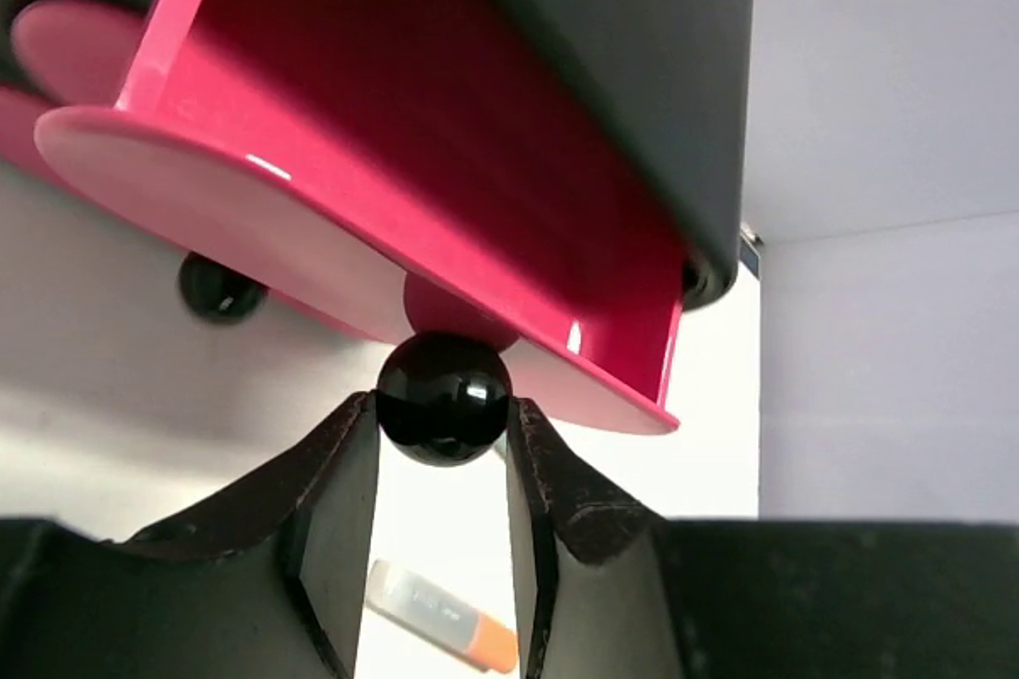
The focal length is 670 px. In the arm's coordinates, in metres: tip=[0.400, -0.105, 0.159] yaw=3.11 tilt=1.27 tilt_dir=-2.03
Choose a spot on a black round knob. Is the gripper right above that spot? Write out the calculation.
Black round knob: pixel (442, 385)
Going straight down, the gripper lands at: (442, 411)
Error right in the image ≈ -0.010 m
Error up in the image ≈ 0.005 m
Image right, in the arm's axes = (cos(yaw), sin(yaw)) = (cos(3.11), sin(3.11)) = (-1.000, 0.032)
Image up, in the arm's axes = (-sin(yaw), cos(yaw)) = (-0.032, -1.000)
Move = error right · image right + error up · image up = -0.010 · (-1.000, 0.032) + 0.005 · (-0.032, -1.000) = (0.010, -0.005) m
Goal = tip + move = (0.400, -0.105) + (0.010, -0.005) = (0.410, -0.110) m
Length of the move = √(0.010² + (-0.005)²) = 0.011 m
Lined up (within 0.02 m)? 0.011 < 0.02, so yes
